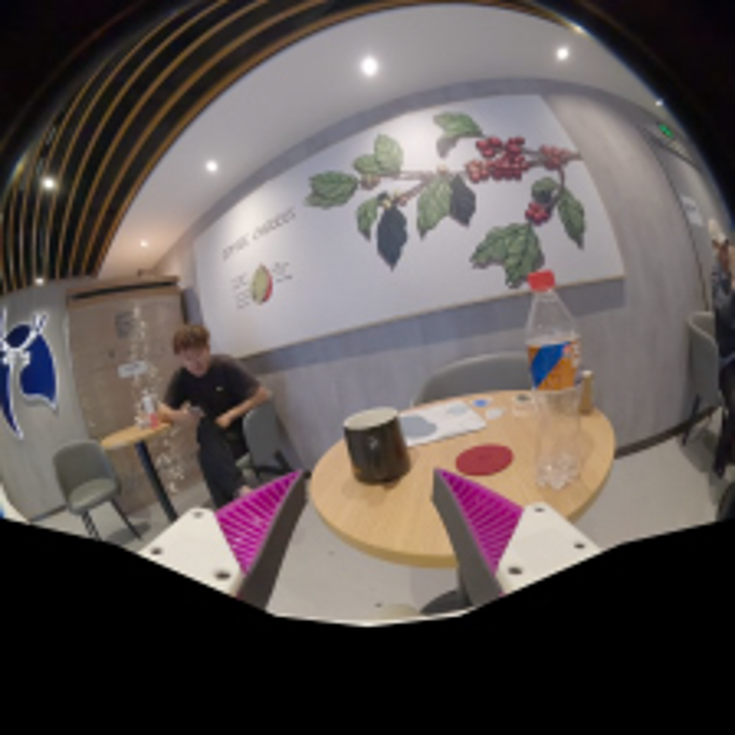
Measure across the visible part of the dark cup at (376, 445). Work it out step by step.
Actual span: about 7.9 cm
Edge pixels: (350, 451), (401, 440)
Span in the image = sqrt((401 - 350)^2 + (451 - 440)^2) = 52 px
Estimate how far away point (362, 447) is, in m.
0.409
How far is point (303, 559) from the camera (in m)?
1.186
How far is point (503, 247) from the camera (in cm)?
119.8
